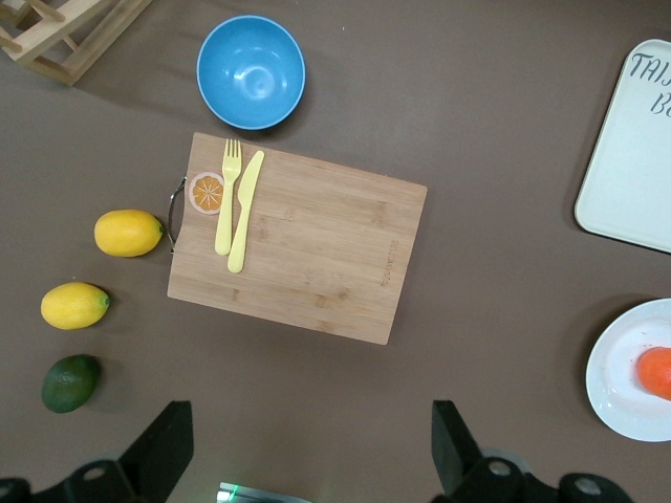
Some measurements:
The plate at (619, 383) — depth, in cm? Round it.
61 centimetres

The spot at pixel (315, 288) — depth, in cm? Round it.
58 centimetres

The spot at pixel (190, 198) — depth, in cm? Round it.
56 centimetres

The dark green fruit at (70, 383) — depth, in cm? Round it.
56 centimetres

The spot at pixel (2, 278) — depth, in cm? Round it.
59 centimetres

